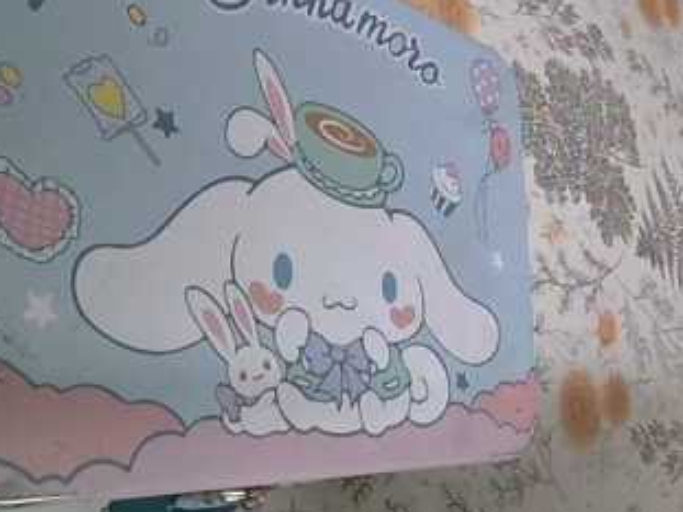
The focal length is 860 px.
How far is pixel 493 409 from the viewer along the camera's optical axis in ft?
0.794

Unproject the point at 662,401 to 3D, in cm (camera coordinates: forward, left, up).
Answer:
(48.2, -18.9, -8.6)

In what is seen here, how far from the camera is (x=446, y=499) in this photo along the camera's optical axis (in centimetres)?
33.4

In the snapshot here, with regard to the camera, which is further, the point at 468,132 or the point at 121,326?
the point at 468,132

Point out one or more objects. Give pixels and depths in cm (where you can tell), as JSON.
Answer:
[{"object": "pale blue rectangular cartoon-printed tin", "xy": [174, 192], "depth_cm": 18.0}, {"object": "thin metal shackle", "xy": [181, 506]}]

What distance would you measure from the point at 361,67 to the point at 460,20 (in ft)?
0.615

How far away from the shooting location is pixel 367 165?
8.68 inches

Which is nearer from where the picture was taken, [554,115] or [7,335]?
[7,335]

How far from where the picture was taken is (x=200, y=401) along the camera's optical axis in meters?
0.176

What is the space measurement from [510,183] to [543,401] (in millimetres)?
162

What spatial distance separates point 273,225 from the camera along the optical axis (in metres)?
0.196

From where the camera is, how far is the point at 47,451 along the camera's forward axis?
15.3 centimetres

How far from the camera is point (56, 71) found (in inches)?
6.54

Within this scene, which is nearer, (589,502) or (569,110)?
(589,502)

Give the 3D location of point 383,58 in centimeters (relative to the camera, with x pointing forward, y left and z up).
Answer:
(23.1, -1.2, 5.3)

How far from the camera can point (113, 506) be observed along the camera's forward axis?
23.9 centimetres

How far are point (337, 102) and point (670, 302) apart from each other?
1.210ft

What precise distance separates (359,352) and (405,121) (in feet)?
0.217
